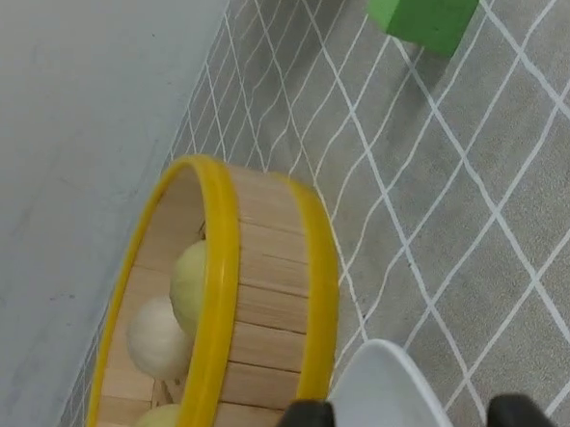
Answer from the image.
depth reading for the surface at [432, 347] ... 345 millimetres.
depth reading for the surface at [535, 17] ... 333 millimetres.
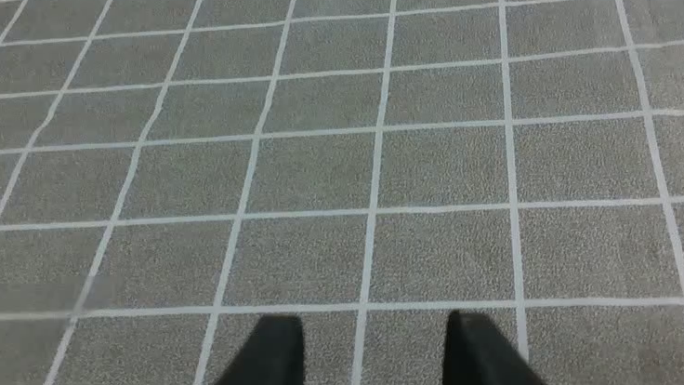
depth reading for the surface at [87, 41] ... 413 millimetres.
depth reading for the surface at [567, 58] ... 343 millimetres.
